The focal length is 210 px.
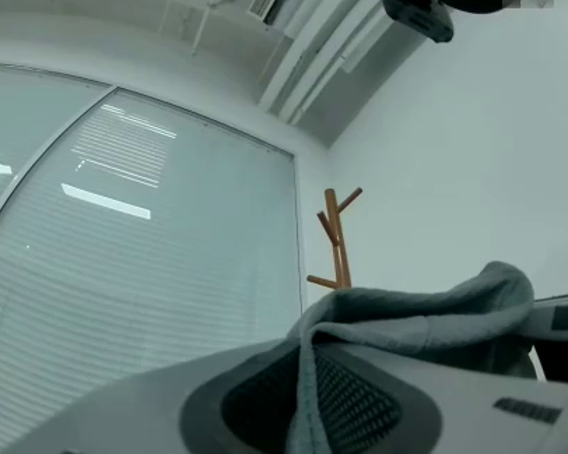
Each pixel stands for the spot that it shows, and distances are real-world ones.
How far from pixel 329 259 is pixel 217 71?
1.578 meters

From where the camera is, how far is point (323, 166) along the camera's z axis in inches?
53.40

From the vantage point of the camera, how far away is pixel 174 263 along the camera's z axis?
1.899ft

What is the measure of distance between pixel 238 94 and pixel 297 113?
0.431 metres

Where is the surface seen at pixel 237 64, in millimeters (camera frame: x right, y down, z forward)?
(-447, -1479, 1663)

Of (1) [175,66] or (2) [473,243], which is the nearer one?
(2) [473,243]

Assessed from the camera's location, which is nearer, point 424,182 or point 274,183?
point 424,182

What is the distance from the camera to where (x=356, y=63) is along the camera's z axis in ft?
3.808

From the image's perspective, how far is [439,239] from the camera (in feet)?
2.026

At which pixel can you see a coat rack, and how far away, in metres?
(335, 240), 0.480 metres

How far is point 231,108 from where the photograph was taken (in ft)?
3.891

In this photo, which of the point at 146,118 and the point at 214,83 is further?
the point at 214,83

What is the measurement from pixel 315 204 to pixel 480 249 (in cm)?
75.0

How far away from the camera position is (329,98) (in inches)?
66.92

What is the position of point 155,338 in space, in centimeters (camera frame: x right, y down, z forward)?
(-32.5, 27.4, 45.0)

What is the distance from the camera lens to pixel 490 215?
0.486m

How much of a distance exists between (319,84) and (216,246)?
1.246 metres

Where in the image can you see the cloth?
[323,439]

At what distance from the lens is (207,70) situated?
52.00 inches
